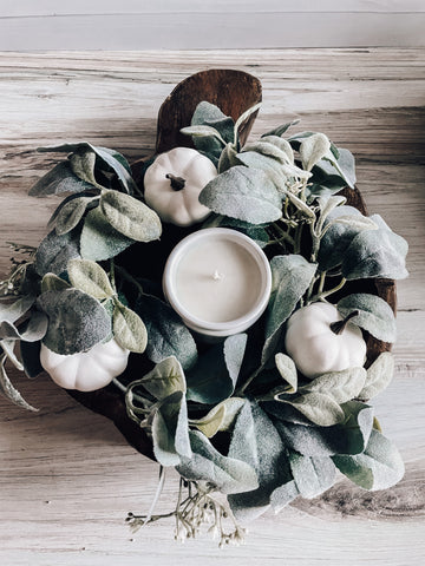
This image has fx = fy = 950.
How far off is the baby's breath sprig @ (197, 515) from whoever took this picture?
68 cm.
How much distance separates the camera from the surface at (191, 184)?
69 cm.
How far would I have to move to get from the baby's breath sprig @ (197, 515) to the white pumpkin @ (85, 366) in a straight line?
13 cm.
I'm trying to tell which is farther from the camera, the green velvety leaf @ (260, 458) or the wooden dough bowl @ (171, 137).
The wooden dough bowl.
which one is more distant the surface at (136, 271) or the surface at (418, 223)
The surface at (418, 223).
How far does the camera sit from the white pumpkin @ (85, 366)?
68 cm.
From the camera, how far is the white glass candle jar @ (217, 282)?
68 cm.
